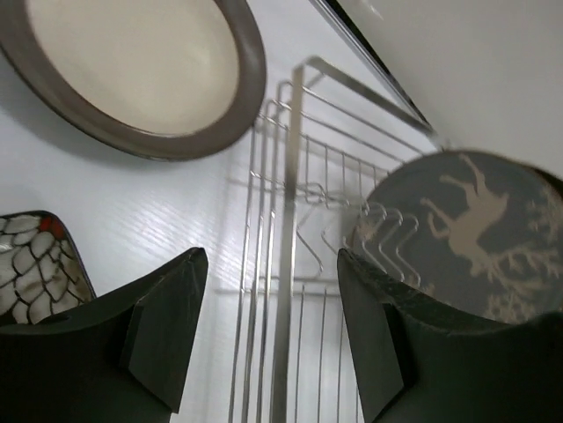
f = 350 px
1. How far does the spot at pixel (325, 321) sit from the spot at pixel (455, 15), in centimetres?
44.1
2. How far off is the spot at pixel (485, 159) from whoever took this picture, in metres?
0.350
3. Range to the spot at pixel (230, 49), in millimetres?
350
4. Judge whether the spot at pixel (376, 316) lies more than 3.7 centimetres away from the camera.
yes
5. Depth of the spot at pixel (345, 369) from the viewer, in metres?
0.391
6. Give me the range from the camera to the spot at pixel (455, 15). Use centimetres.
46.5
